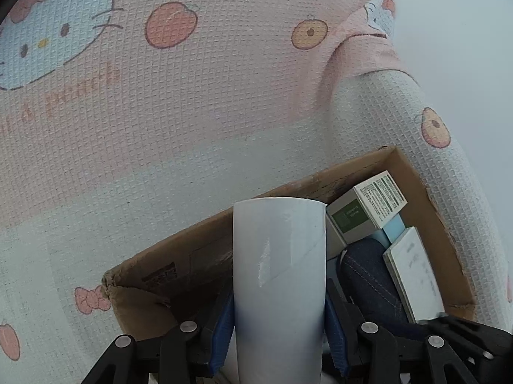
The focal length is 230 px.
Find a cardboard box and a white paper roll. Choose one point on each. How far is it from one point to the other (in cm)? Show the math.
Cardboard box: at (373, 201), depth ≈ 18.5 cm
White paper roll: at (280, 247), depth ≈ 9.6 cm
Difference in the image plane ≈ 8.4 cm
Depth difference = 18.5 - 9.6 = 8.9 cm
Total distance = sqrt(difference in the image plane^2 + depth difference^2) = sqrt(8.4^2 + 8.9^2) = 12.2 cm
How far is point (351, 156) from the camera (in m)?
0.302
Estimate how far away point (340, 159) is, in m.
0.320
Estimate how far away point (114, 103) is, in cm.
18.2
